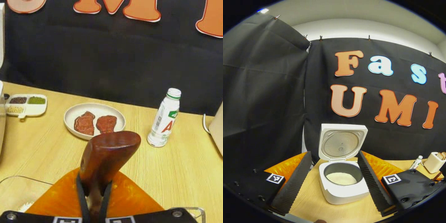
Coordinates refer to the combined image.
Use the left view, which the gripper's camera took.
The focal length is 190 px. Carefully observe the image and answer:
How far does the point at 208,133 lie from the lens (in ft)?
1.927

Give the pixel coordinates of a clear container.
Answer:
(0, 202)

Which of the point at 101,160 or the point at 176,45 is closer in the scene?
the point at 101,160

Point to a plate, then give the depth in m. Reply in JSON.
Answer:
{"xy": [93, 120], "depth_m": 0.597}

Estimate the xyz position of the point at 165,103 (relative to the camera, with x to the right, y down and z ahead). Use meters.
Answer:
(0.140, -0.021, 0.455)

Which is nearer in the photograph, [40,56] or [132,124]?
[132,124]

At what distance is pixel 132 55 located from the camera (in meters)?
0.718

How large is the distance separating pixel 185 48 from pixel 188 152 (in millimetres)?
472

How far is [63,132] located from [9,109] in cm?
23.0

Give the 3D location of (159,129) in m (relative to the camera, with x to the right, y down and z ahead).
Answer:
(0.130, 0.057, 0.479)

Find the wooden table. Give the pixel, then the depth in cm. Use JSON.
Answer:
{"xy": [208, 185], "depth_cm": 36.5}

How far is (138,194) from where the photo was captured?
0.107 m

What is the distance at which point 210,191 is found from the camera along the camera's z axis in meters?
0.347

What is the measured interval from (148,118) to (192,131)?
0.175 metres

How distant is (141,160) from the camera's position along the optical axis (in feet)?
1.474

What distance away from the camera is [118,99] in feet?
2.787

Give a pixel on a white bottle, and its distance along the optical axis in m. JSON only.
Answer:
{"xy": [164, 125], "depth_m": 0.468}

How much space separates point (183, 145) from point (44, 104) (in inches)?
19.78

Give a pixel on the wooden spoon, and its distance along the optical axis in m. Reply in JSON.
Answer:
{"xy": [106, 156], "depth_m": 0.099}

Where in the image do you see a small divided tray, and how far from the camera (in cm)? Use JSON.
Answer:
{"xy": [26, 104], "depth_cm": 60.5}

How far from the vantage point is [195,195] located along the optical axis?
1.121 ft

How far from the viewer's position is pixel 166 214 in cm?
7.7

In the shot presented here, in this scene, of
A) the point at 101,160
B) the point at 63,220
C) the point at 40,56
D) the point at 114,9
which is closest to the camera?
the point at 63,220
